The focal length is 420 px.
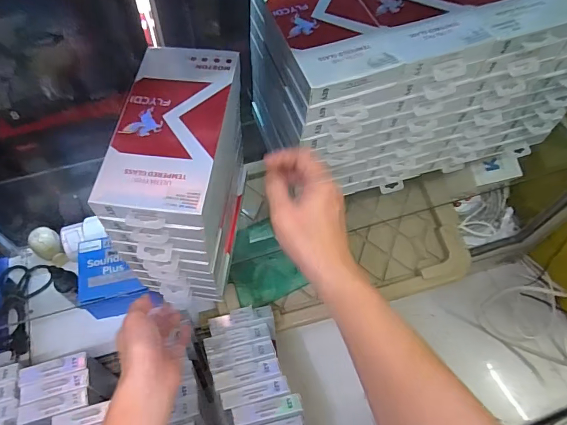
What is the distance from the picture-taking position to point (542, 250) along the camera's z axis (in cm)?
85.0

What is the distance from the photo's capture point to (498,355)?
2.755 ft

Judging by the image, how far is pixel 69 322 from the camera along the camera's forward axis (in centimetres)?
76.9

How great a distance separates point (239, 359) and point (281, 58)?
0.427 meters

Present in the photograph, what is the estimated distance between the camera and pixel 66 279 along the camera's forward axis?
686 millimetres

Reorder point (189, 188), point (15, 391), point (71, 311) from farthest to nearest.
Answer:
1. point (71, 311)
2. point (15, 391)
3. point (189, 188)

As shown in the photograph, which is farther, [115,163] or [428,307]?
[428,307]

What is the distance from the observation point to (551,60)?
0.527 m

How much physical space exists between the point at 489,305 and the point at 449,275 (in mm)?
161

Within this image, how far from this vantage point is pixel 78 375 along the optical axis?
582mm

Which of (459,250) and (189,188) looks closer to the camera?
(189,188)

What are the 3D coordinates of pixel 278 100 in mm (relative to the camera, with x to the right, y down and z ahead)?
(-9, -142, 536)

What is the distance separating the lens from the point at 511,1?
491mm

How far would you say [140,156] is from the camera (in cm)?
37.0

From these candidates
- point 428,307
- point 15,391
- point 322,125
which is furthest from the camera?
point 428,307

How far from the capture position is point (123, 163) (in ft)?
1.199

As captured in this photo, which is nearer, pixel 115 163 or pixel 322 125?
pixel 115 163

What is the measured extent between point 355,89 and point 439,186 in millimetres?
463

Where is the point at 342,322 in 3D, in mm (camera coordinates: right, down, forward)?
(50, 99, 373)

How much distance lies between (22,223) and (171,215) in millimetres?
678

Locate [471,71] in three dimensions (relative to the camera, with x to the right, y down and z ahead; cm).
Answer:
(20.2, -15.3, 48.7)

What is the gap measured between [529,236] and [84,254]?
2.744 ft

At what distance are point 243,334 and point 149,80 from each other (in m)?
0.399
